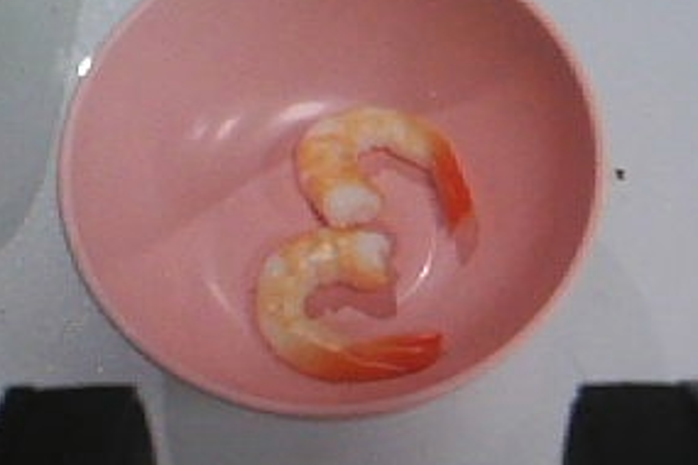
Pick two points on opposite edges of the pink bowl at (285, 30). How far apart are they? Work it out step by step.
Real span ≈ 13.2 cm
Opposite edges: (60, 172), (601, 172)
Apparent span = 601 − 60 = 541 px
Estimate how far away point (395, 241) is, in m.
0.335
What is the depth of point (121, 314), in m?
0.281
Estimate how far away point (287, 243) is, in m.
0.335
